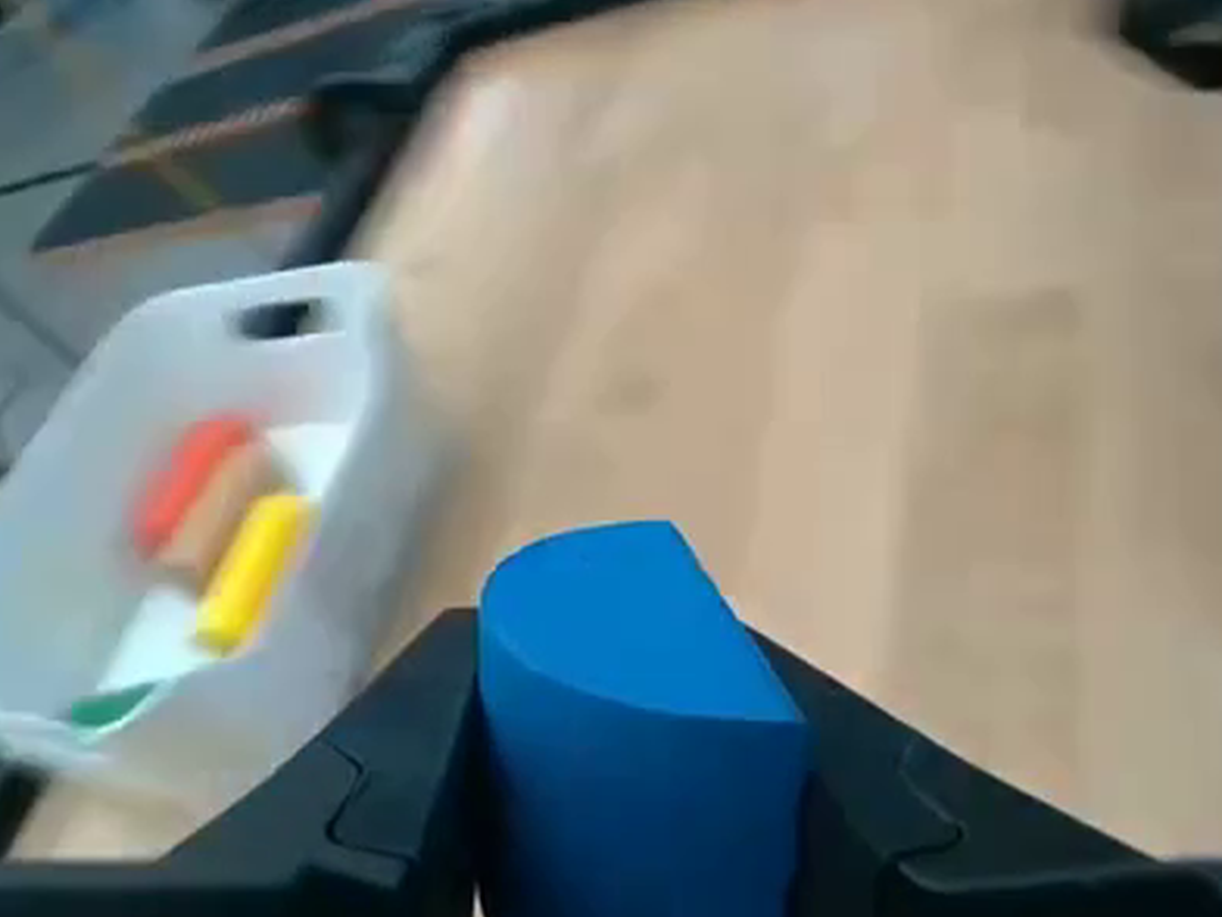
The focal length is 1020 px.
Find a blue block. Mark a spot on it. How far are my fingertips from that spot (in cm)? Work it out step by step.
Where the fingertips would meet: pixel (572, 670), depth ≈ 11.0 cm
Blue block: pixel (646, 734), depth ≈ 7.1 cm
Forward = object depth − fingertip depth = 7.1 − 11.0 = -3.9 cm
Right of the fingertips ≈ 0.2 cm
Down from the fingertips ≈ -0.2 cm
Distance = √(forward² + right² + down²) = √((-3.9)² + 0.2² + (-0.2)²) = 3.9 cm
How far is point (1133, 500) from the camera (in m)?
0.28
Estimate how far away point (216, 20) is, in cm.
391.4
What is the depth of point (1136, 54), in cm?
24.2
